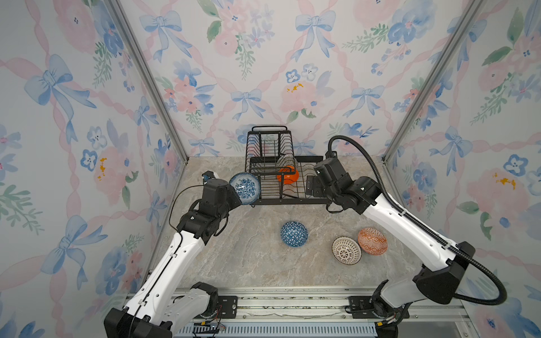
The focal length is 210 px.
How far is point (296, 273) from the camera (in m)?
0.835
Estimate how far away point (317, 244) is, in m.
0.909
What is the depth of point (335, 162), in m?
0.536
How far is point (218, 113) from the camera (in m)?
1.042
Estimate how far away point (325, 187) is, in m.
0.621
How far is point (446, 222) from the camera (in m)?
0.834
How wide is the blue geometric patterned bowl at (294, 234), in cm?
11.8
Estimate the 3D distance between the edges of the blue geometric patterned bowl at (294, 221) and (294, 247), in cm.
10.9
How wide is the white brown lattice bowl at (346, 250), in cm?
12.1
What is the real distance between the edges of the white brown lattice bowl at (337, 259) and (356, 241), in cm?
10.4
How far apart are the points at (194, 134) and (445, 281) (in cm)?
114.4
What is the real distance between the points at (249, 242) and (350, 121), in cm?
77.1
